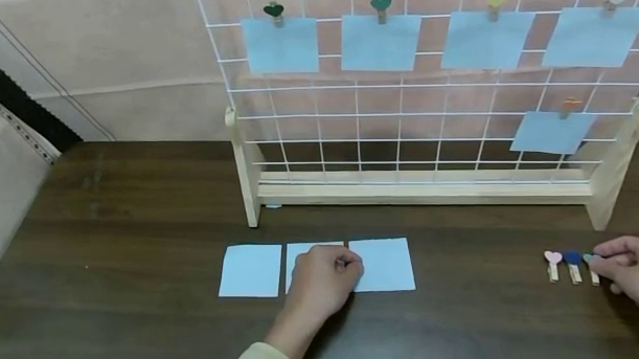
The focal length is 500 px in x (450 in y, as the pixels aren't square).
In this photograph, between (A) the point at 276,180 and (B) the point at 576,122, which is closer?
(B) the point at 576,122

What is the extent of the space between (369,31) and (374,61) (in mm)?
42

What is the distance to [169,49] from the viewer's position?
24.32 inches

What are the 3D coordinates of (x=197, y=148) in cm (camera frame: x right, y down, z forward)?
(-21.0, -5.9, 84.4)

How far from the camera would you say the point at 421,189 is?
0.697 m

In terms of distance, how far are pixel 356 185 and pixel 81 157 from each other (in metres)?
0.477

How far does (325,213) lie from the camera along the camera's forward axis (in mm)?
714

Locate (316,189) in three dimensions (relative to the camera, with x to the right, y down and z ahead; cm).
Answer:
(-0.5, 1.5, 71.4)

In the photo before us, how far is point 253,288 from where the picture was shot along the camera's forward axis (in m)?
0.653

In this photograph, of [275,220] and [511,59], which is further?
[275,220]

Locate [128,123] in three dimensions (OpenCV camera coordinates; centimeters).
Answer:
(-31.1, -10.0, 78.7)

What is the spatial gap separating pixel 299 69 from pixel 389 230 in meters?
0.289

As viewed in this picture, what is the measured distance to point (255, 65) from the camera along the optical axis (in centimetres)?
52.2

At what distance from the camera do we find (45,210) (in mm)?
756

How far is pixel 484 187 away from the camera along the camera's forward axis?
2.269 ft

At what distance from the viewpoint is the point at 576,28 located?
0.459 meters

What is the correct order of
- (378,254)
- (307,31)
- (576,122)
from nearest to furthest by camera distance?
(307,31), (576,122), (378,254)

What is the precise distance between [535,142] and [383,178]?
19.9cm

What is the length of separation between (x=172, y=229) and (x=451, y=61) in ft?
1.520

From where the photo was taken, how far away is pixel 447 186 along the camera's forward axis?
692mm

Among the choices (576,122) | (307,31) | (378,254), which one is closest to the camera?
(307,31)

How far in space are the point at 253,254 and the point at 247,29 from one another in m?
0.345
